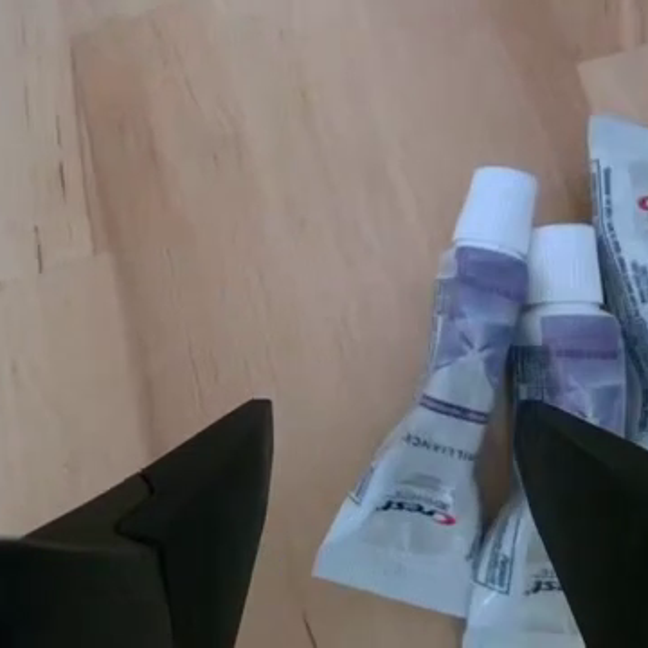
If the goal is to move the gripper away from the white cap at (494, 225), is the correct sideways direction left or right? Left.
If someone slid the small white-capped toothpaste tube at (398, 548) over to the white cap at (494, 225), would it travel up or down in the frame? Up.
